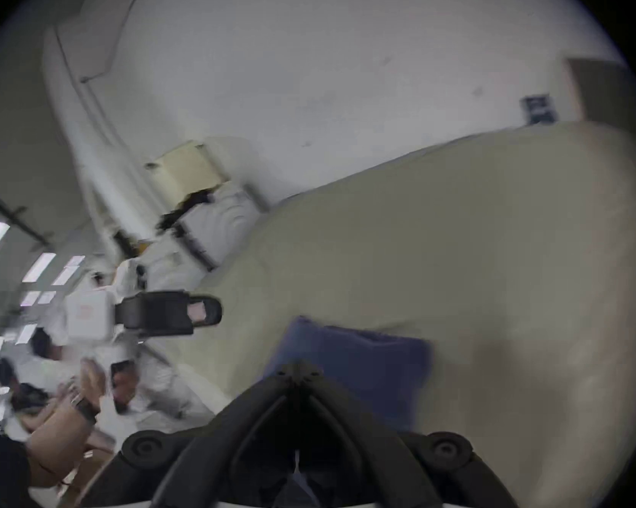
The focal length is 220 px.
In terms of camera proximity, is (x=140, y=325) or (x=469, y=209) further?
(x=469, y=209)

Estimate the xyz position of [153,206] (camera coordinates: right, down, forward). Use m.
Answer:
(-1.553, -0.489, 1.645)

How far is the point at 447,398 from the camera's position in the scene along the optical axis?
0.169 metres

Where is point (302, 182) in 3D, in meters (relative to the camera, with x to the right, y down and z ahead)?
(-0.097, -0.483, 1.402)

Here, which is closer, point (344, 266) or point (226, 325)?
point (344, 266)

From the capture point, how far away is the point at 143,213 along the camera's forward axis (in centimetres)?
156.4

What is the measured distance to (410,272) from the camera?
35.2 centimetres

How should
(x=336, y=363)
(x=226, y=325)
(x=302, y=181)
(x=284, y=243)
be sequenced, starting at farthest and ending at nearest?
(x=302, y=181)
(x=284, y=243)
(x=226, y=325)
(x=336, y=363)

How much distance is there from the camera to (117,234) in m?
0.850

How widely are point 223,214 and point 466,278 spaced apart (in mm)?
1370

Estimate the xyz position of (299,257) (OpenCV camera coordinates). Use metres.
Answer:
(-0.052, 0.010, 0.620)

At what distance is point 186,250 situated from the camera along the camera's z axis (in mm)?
1099

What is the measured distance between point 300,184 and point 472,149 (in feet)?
3.476

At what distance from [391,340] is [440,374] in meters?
0.088

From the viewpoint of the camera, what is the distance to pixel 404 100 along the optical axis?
2.696ft

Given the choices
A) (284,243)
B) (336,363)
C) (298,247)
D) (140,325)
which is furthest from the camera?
(284,243)

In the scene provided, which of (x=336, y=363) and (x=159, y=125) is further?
(x=159, y=125)

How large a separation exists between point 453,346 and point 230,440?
10.28 inches

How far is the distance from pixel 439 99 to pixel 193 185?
160.6 cm

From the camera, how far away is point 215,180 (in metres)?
1.510

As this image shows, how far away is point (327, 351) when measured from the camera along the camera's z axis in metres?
0.303

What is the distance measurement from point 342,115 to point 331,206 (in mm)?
570

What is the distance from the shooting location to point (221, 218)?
51.16 inches
